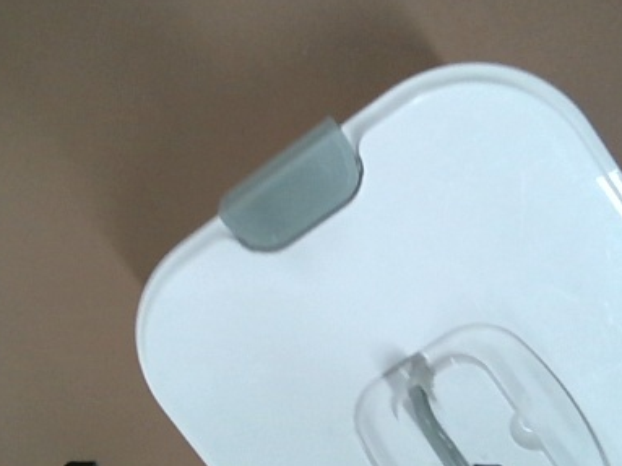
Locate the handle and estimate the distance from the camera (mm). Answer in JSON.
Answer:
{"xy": [432, 429], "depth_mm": 294}

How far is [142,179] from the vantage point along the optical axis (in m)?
0.438

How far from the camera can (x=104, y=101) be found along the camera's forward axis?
43.1cm

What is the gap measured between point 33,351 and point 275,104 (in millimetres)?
257

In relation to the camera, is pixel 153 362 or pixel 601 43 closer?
pixel 153 362

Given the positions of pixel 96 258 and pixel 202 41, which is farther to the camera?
pixel 96 258

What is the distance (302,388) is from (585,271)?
0.138 m

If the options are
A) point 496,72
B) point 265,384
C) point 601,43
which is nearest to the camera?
point 496,72

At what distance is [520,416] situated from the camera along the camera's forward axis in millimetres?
290

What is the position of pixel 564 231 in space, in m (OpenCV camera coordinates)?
(0.109, -0.001, 0.269)

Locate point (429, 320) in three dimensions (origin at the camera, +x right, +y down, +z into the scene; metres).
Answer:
(0.054, 0.040, 0.283)

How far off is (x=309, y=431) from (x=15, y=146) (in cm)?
29.4

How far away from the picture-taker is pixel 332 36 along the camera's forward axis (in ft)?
1.343

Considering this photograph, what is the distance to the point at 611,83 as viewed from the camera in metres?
0.398

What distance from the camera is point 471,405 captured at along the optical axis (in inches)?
11.44

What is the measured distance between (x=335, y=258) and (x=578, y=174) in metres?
0.109

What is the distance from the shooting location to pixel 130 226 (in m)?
0.445

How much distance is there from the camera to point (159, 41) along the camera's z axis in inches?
16.54
